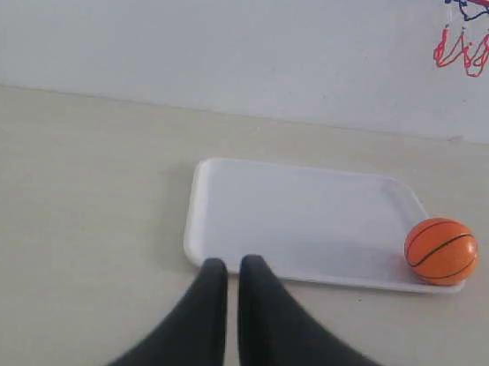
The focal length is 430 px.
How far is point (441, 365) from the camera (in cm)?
32.8
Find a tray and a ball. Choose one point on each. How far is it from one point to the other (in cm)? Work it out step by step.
Tray: at (297, 220), depth: about 46.1 cm
Ball: at (441, 251), depth: about 37.0 cm
Offset across the image: about 11.0 cm
Depth offset = 46.1 - 37.0 = 9.1 cm
Distance = sqrt(offset across the image^2 + depth offset^2) = sqrt(11.0^2 + 9.1^2) = 14.3 cm
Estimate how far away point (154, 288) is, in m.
0.359
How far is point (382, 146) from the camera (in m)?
0.647
